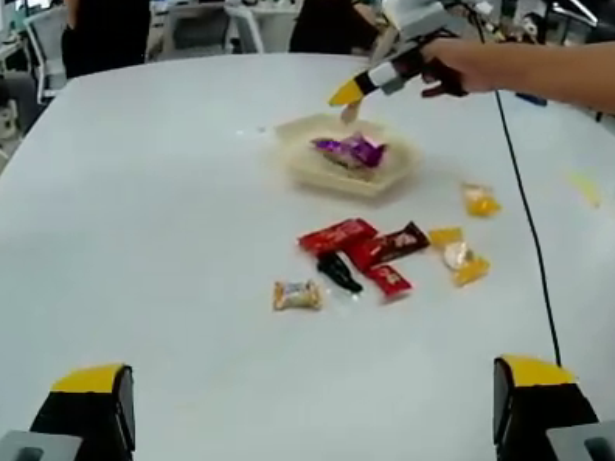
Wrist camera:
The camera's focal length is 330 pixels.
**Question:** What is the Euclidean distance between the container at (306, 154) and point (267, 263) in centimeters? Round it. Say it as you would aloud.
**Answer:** Twenty-one centimetres

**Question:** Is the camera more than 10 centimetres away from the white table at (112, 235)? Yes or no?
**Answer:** Yes

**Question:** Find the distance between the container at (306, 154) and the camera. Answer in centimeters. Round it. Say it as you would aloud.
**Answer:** Forty-eight centimetres

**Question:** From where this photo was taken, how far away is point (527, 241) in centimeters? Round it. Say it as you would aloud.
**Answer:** Thirty-nine centimetres

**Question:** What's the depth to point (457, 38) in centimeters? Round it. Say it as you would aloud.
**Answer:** Thirty-one centimetres

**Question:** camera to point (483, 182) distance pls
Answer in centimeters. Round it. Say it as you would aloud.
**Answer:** Forty-nine centimetres

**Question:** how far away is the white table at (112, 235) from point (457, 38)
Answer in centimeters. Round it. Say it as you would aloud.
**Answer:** Forty-six centimetres

